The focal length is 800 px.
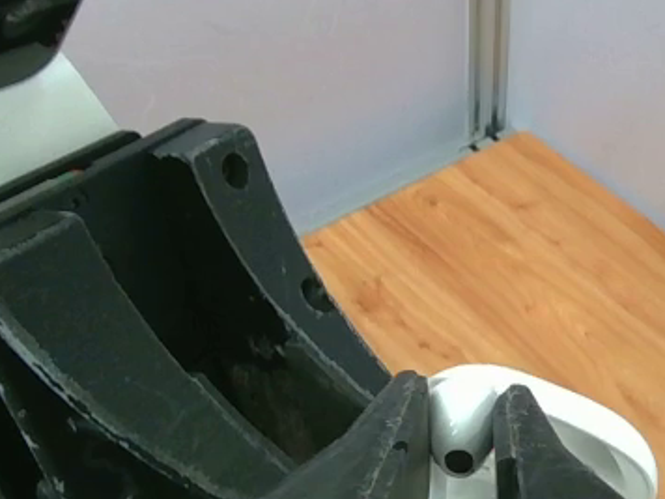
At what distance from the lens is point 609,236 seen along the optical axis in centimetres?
74.2

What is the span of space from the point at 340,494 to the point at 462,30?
0.802 m

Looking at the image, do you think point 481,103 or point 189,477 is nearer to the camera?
point 189,477

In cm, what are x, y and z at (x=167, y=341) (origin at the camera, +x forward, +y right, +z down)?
(18.5, -3.5, 2.0)

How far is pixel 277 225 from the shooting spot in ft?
0.607

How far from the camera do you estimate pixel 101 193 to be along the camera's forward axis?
169 millimetres

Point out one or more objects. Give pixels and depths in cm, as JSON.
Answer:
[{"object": "white earbud", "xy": [464, 412], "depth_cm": 14.2}]

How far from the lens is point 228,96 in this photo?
0.748m

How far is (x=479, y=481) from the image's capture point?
0.514 feet

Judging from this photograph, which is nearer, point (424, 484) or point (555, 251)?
point (424, 484)

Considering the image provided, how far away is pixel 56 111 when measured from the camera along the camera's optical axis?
0.179 metres

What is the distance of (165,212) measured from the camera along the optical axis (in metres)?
0.182

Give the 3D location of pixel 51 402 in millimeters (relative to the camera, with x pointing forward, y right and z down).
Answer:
(153, -49, 27)

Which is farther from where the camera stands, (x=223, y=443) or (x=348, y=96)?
(x=348, y=96)

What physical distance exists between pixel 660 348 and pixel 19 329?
0.600m

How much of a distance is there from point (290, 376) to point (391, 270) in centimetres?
56.4

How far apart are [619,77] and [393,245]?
0.262m

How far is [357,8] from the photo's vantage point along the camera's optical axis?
2.499 ft
